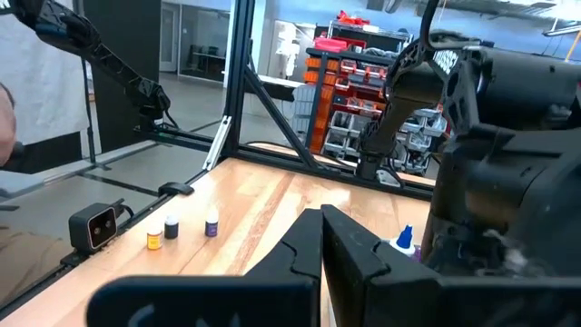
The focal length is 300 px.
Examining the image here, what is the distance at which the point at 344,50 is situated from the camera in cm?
230.5

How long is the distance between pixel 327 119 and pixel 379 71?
0.57m

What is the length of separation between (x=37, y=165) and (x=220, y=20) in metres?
3.25

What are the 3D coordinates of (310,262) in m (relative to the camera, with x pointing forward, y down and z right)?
(0.063, 0.021, 0.004)

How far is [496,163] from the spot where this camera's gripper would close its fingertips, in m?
0.13

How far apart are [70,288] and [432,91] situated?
515 mm

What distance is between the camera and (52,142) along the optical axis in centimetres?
198.9

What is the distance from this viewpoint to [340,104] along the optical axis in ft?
7.82

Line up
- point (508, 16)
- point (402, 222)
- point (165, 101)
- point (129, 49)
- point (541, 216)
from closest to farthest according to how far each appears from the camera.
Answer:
1. point (541, 216)
2. point (402, 222)
3. point (165, 101)
4. point (129, 49)
5. point (508, 16)

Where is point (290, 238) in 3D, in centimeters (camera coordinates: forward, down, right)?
(7.7, 1.9, 0.0)

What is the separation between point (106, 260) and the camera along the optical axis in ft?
1.18

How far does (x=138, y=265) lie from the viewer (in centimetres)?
36.1

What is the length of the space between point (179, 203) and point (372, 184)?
446 mm

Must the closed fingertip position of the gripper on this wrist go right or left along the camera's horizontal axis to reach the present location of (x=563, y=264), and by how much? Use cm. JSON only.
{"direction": "right", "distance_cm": 10.9}

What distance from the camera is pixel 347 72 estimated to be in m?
2.28

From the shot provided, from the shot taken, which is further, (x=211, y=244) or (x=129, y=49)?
(x=129, y=49)

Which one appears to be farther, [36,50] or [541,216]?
[36,50]

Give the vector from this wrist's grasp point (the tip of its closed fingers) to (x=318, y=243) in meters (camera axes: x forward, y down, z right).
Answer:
(-0.036, 0.001, -0.004)

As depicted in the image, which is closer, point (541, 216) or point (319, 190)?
point (541, 216)

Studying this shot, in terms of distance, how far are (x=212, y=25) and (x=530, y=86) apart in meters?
4.82

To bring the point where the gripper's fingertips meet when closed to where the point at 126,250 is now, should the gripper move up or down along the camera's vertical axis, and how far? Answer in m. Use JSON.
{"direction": "down", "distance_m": 0.094}

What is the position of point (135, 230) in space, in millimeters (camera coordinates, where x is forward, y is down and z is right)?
(424, 95, -226)

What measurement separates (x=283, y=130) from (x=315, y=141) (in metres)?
1.92

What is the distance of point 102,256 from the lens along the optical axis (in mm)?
365

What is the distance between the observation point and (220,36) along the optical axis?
172.58 inches

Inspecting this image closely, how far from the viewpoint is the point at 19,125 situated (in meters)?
1.77

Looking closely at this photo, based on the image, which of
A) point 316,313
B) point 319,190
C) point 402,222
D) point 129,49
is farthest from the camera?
point 129,49
